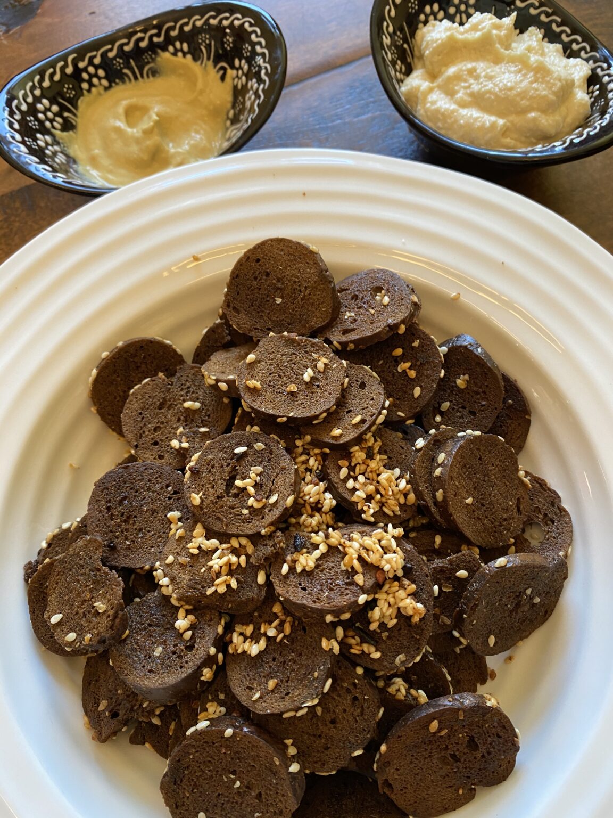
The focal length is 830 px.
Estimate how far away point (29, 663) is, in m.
0.261
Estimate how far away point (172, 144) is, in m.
0.361
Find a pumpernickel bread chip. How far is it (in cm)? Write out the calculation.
Pixel: (393, 618)
Edge pixels: (369, 666), (422, 561)
Size in the image = sqrt((422 - 369)^2 + (666 - 561)^2) = 118 px
Real size ≈ 3.6 cm
Distance from the camera = focal length * real size / size in the image = 830 * 3.6 / 118 = 25.3 cm
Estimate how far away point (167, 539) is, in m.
0.271
